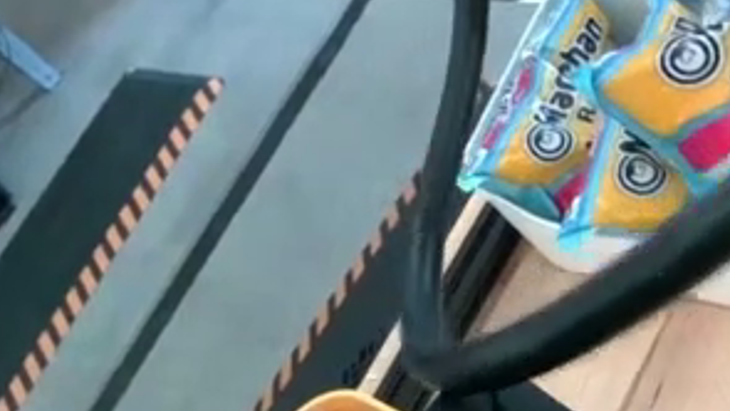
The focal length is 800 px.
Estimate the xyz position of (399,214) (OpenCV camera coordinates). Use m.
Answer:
(0.074, 0.021, 1.664)

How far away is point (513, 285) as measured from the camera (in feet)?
1.413

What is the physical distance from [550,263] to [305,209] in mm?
1440

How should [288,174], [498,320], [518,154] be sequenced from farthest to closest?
[288,174] → [498,320] → [518,154]

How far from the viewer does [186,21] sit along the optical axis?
263.5cm

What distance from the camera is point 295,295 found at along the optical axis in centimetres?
170.8

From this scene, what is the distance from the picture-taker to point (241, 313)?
1.767 meters

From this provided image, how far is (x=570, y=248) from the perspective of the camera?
0.364m

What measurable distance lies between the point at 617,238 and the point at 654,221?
0.67 inches

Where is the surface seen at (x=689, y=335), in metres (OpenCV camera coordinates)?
(0.153, 0.061, 0.365)

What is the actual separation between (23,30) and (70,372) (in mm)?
1828

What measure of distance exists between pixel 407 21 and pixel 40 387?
1.290 metres

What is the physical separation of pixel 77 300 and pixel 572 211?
6.495ft

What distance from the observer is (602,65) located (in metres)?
0.323

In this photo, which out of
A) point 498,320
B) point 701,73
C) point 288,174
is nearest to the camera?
point 701,73

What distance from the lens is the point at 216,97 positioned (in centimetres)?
230.7

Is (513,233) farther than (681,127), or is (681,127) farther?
(513,233)

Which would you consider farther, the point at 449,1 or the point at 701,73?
the point at 449,1

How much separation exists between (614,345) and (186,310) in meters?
1.584

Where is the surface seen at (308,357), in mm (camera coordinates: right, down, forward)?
(-111, 303, 1577)

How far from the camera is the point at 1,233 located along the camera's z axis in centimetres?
254.0

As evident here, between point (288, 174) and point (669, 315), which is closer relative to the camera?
point (669, 315)

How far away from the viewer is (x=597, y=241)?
339 mm
